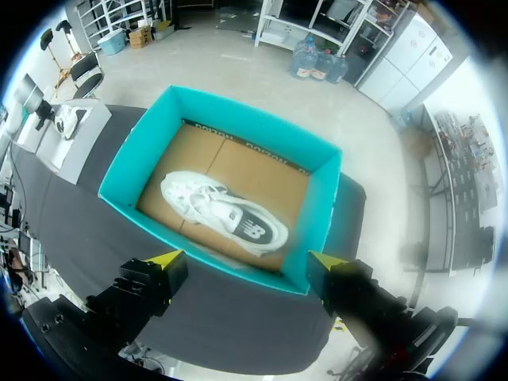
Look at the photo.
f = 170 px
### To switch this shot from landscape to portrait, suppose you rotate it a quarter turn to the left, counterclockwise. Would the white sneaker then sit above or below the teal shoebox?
below

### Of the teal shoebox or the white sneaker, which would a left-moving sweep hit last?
the white sneaker

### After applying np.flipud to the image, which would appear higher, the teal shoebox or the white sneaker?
the white sneaker

